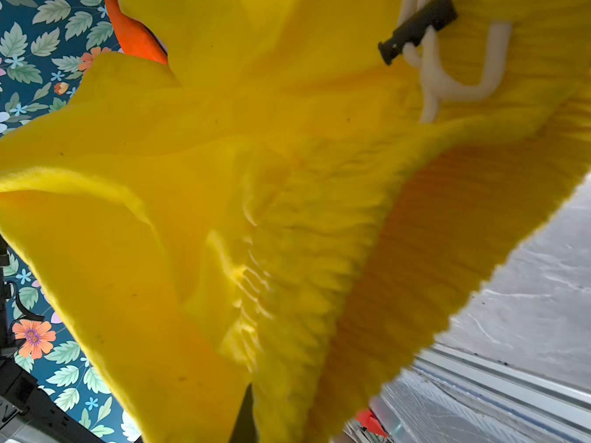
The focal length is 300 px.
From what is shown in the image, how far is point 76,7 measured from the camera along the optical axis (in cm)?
54.6

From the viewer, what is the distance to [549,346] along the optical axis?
21.7 cm

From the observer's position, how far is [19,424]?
0.321 meters

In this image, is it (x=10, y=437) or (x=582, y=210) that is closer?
(x=582, y=210)

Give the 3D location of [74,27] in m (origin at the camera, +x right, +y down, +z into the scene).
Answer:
(-0.455, -0.373, 0.575)

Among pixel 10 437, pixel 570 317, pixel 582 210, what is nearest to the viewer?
pixel 582 210

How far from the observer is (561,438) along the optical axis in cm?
26.1

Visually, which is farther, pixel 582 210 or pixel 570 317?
pixel 570 317

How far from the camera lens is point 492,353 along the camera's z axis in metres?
0.274

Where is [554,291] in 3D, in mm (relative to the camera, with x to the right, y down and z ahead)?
(154, 39, 189)

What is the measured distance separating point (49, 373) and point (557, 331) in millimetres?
957

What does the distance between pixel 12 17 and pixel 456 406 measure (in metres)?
0.901

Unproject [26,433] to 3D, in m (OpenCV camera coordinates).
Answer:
(-0.327, 0.241, 0.325)

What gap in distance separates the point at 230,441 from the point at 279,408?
0.053 feet

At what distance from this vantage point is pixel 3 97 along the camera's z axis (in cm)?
57.9

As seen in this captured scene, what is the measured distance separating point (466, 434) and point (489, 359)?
0.215m

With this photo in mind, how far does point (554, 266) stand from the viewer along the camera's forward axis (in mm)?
179

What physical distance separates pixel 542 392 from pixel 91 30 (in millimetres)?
891

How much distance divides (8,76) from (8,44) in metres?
0.072

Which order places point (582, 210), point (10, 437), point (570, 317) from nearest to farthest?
point (582, 210), point (570, 317), point (10, 437)

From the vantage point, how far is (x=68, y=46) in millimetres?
597

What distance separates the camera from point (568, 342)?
20.3 cm
